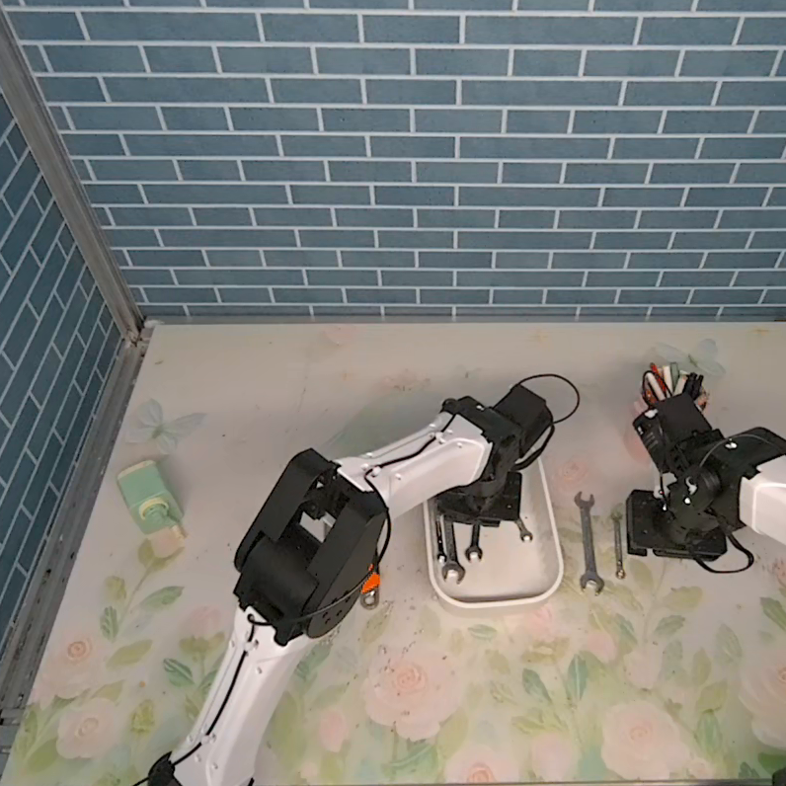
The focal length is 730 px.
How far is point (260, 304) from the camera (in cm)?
124.7
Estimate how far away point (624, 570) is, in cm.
94.6
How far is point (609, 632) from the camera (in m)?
0.897
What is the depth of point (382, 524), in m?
0.574
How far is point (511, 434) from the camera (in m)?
0.757
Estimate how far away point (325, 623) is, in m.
0.584
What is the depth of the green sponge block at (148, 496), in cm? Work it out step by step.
Physical span ≈ 9.8 cm
Endpoints: (134, 462), (162, 530)
Apparent span = √((162 - 134)² + (530 - 462)²) = 74 px
Depth = focal length × physical span / apparent span = 730 × 9.8 / 74 = 96.7 cm
